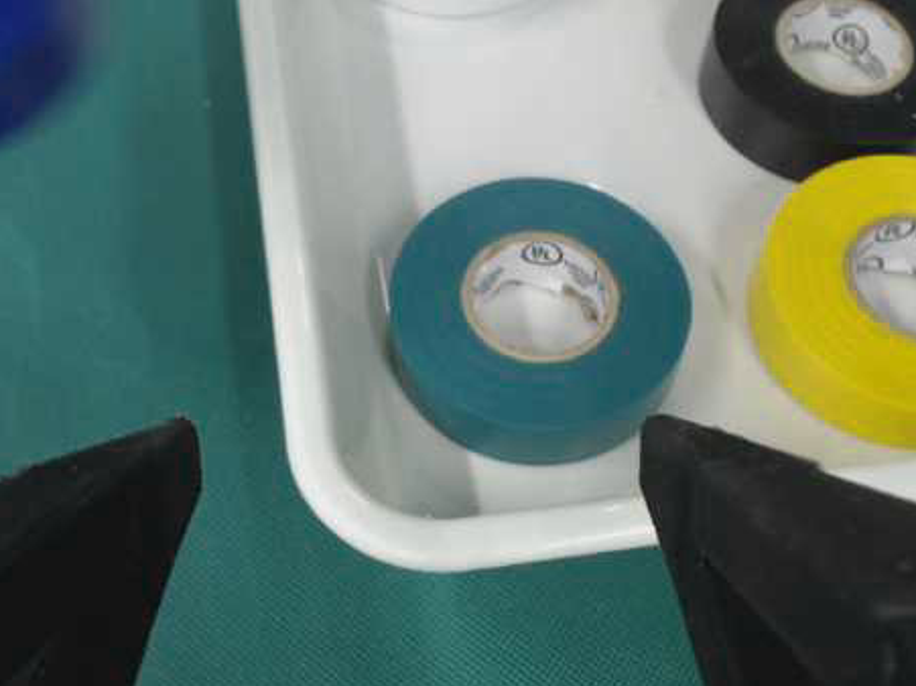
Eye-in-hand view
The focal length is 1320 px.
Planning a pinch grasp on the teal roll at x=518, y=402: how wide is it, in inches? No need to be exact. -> Close to 3 in.
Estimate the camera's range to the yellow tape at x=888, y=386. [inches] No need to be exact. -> Its depth is about 12 in.
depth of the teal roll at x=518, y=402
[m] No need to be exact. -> Looks like 0.30 m.
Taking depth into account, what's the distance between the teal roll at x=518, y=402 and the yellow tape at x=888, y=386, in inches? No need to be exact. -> Just about 3 in.
